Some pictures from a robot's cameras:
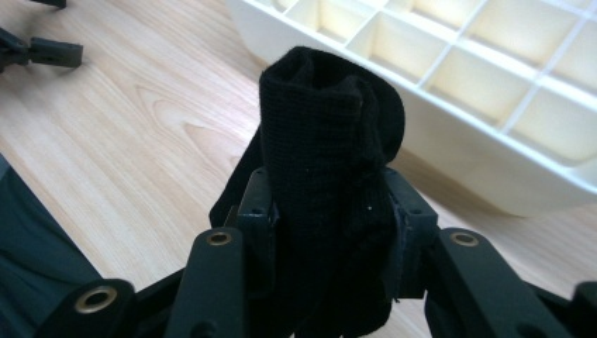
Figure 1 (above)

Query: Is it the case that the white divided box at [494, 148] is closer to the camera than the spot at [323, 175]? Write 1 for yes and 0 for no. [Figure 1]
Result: 0
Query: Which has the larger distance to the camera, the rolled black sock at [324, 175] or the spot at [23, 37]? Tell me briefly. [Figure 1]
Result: The spot at [23, 37] sits farther back.
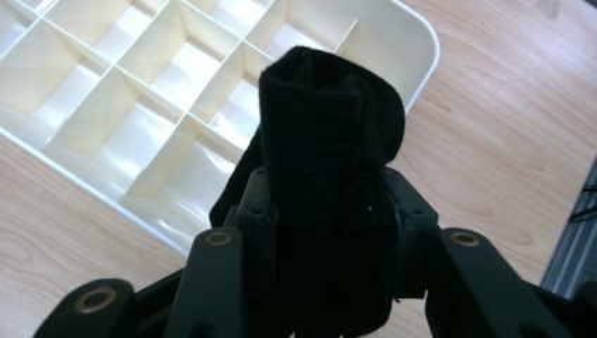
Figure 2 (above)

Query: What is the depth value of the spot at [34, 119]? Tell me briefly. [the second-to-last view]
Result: The camera is 0.29 m from the spot at [34, 119].
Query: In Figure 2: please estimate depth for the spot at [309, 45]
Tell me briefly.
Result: 0.27 m or so.
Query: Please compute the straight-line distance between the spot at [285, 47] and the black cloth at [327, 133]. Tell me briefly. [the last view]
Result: Around 0.22 m.
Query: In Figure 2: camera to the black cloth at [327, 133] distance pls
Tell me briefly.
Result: Estimated at 0.07 m.
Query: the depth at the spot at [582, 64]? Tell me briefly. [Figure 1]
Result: 0.22 m.
